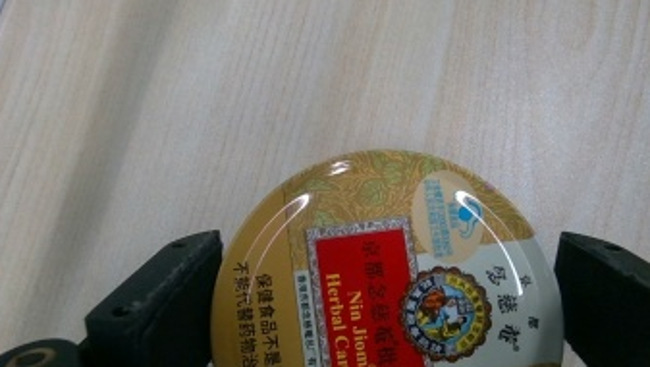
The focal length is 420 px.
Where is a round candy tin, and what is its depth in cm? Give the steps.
Pixel: (386, 310)
Edges: (215, 304), (558, 304)
Span in pixels = 558 - 215 = 343 px
True span: about 6.6 cm
Depth = focal length * true span / span in pixels = 420 * 6.6 / 343 = 8.1 cm
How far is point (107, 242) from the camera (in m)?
0.108
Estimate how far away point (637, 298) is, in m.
0.070
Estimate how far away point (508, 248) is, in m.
0.085
